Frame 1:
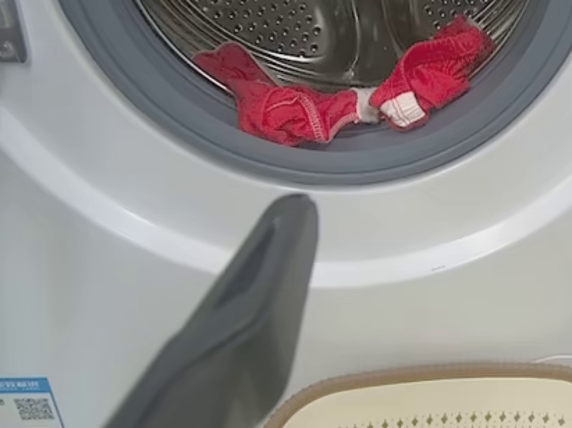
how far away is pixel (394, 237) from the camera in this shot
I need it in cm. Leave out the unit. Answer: 52.5
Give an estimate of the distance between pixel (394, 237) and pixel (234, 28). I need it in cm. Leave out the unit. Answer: 41.1
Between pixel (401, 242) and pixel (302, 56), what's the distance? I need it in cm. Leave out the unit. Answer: 38.5
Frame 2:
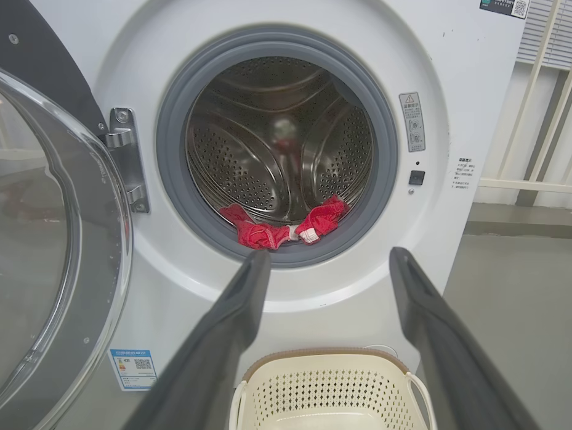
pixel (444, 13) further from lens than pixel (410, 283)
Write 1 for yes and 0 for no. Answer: 1
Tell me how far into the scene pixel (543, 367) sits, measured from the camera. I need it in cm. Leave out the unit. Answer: 65.0
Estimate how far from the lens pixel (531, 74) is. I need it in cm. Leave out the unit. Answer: 120.4
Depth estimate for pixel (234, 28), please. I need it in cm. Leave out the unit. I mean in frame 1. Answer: 82.7
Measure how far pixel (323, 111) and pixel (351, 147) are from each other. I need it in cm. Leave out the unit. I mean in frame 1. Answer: 3.6
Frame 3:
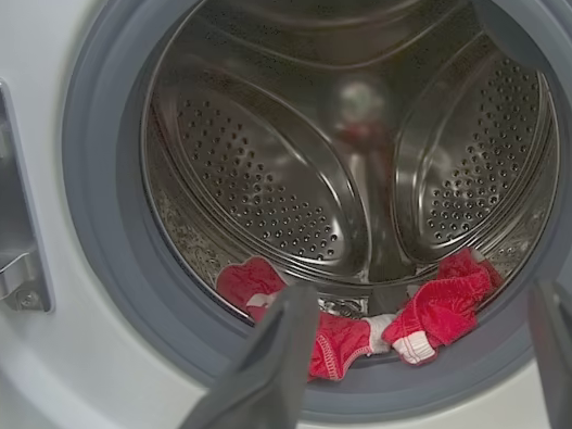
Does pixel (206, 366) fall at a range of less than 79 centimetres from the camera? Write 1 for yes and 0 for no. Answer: 1
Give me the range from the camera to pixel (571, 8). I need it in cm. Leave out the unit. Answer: 26.7
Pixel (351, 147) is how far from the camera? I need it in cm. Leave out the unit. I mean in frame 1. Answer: 49.9
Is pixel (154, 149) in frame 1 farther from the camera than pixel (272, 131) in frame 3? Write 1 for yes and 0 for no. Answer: 0
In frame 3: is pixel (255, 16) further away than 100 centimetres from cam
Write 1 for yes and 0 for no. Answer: 0
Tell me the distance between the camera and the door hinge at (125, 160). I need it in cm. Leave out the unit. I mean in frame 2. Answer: 43.6
